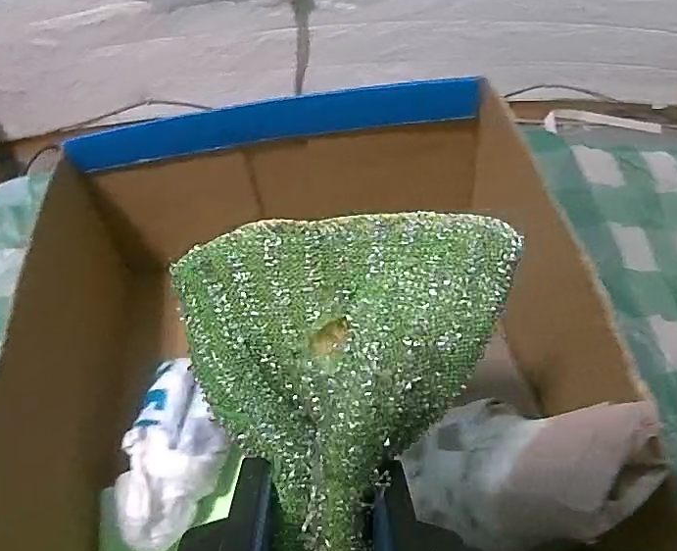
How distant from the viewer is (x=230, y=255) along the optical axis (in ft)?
0.447

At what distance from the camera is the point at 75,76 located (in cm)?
90.8

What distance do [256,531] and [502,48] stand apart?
3.058 ft

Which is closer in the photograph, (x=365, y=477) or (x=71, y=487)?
(x=365, y=477)

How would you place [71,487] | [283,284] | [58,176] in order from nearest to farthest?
[283,284] < [71,487] < [58,176]

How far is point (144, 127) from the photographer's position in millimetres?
291

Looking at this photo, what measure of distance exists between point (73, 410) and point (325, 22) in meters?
0.752

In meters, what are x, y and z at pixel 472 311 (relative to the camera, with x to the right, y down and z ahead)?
(0.029, 0.008, 0.128)

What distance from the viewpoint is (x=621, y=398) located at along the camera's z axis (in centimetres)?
18.8

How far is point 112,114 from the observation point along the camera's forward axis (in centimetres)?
97.9

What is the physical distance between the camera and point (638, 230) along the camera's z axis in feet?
1.137

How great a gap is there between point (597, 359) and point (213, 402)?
14.6 cm

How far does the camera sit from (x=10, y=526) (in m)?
0.181

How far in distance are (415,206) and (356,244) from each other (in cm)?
22.3

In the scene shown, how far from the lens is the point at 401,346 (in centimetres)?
12.1

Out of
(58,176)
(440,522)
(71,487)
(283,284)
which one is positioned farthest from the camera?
(58,176)

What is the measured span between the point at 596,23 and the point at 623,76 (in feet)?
0.411

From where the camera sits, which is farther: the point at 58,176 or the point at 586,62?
the point at 586,62

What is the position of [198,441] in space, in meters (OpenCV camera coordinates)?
(-0.062, 0.073, 0.255)

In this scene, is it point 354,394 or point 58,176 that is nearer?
point 354,394

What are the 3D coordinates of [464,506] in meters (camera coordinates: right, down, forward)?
(0.042, 0.076, 0.186)

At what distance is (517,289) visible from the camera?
11.40 inches

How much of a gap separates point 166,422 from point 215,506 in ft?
0.161
